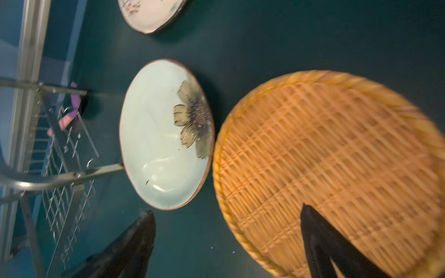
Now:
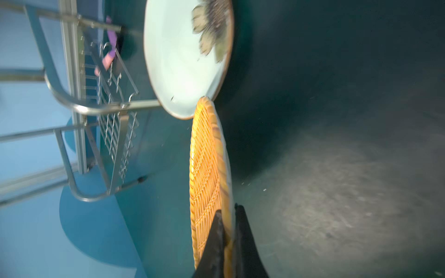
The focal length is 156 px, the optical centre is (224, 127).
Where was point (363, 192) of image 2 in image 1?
hidden
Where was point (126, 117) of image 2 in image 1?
[82, 187]
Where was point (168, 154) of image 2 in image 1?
[129, 222]
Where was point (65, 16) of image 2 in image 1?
[23, 84]
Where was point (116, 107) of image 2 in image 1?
[70, 177]
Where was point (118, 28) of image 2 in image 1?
[83, 92]
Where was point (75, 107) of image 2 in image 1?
[15, 184]
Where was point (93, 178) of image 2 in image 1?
[16, 269]
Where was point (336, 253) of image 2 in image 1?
out of view
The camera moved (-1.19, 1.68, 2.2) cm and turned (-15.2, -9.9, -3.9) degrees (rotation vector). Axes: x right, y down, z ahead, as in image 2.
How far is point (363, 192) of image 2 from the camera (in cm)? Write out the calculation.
Match in image 1: hidden, so can't triangulate
Estimated depth ≈ 13.3 cm
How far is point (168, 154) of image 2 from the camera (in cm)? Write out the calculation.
Match in image 1: (129, 222)
Lens distortion: small, but non-square pixels can throw off triangulation
Estimated depth ≈ 34.1 cm
